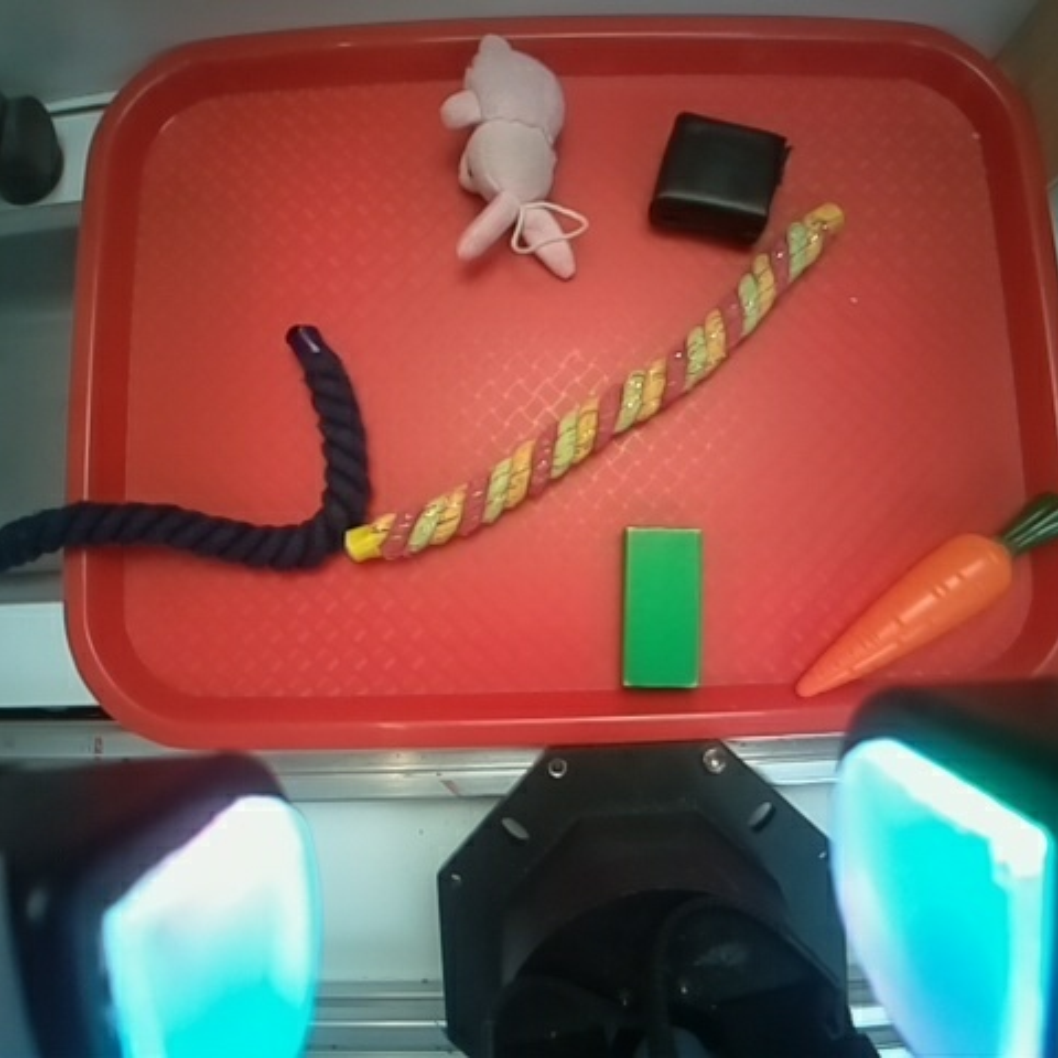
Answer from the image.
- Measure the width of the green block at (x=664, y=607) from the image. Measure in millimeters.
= 30
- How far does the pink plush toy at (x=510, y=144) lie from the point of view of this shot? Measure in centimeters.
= 29.1
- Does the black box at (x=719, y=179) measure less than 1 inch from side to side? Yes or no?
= no
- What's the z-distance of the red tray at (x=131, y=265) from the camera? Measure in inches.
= 11.9
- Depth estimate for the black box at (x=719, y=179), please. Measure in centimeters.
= 28.7
